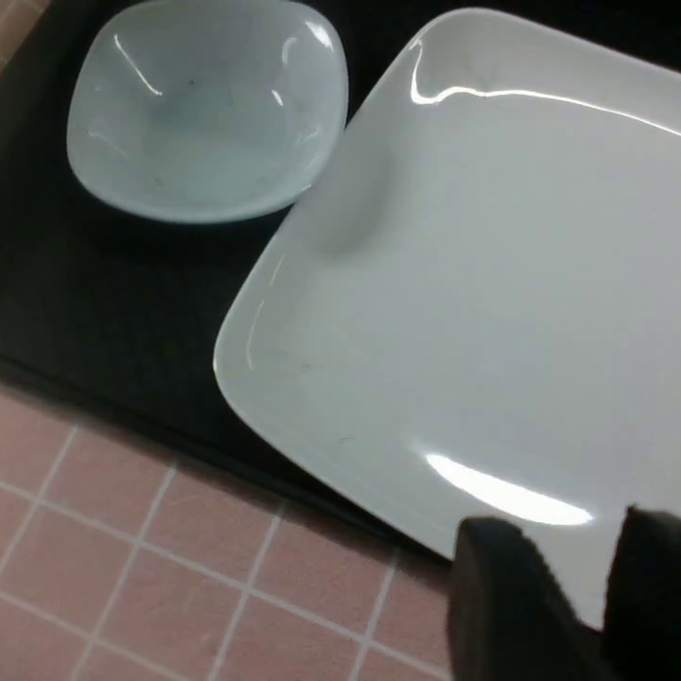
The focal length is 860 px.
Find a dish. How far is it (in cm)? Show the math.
Pixel: (205, 105)
Edge pixels: (69, 112), (346, 112)
Apparent size = 346 - 69 = 277 px
Physical size ≈ 12.9 cm
Distance from the camera = focal length * physical size / apparent size = 860 * 12.9 / 277 = 40.1 cm
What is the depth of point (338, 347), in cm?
36.3
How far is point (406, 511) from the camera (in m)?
0.329
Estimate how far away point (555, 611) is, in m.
0.086
